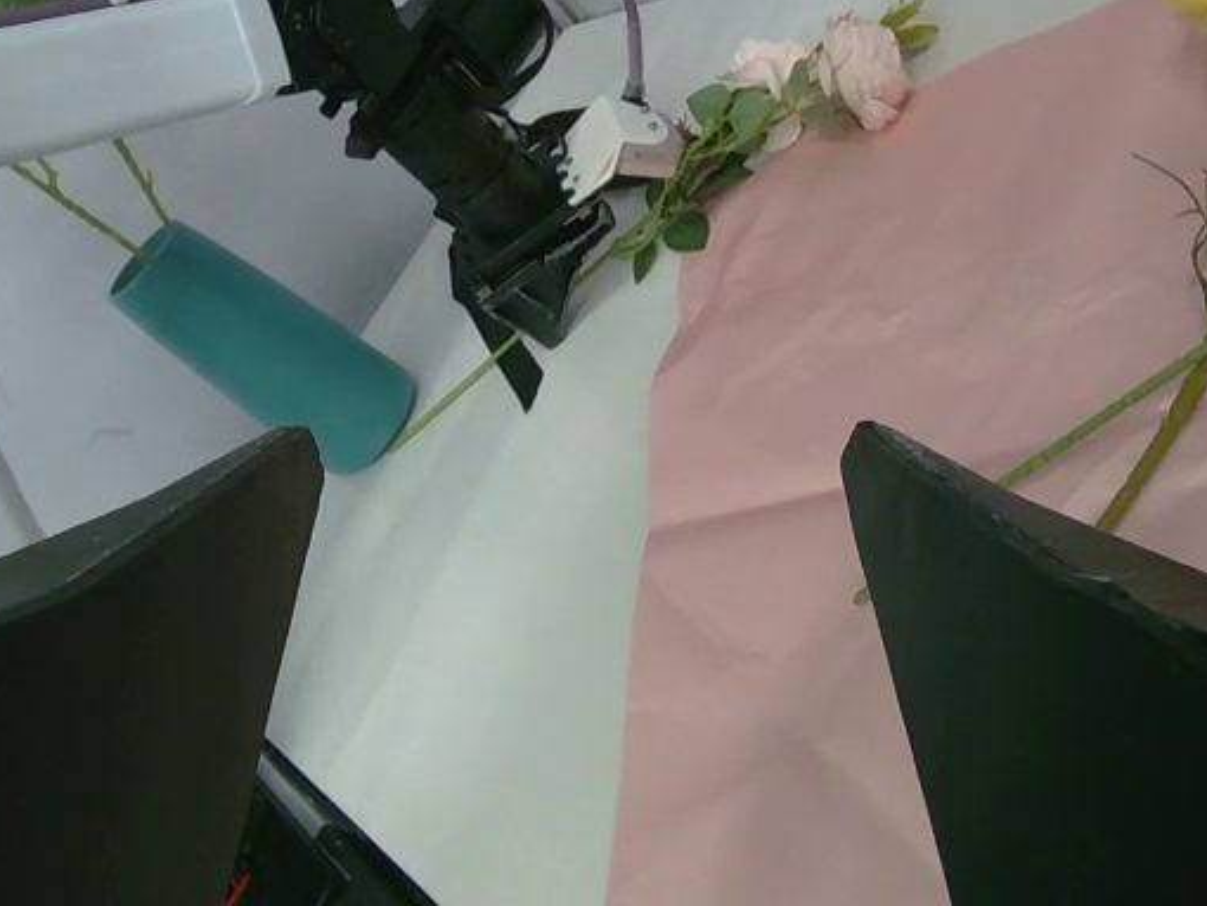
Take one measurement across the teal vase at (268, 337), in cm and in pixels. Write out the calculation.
Actual size ≈ 8.6 cm
Endpoints: (229, 397), (298, 295)
Apparent size = sqrt((298 - 229)^2 + (397 - 295)^2) = 123 px
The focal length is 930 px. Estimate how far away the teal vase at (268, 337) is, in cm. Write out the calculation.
Depth = focal length * actual size / apparent size = 930 * 8.6 / 123 = 65.0 cm
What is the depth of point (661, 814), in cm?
38.6
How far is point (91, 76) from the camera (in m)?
0.395
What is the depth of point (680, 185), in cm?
61.4
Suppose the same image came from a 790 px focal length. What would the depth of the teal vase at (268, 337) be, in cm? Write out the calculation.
Depth = focal length * actual size / apparent size = 790 * 8.6 / 123 = 55.2 cm
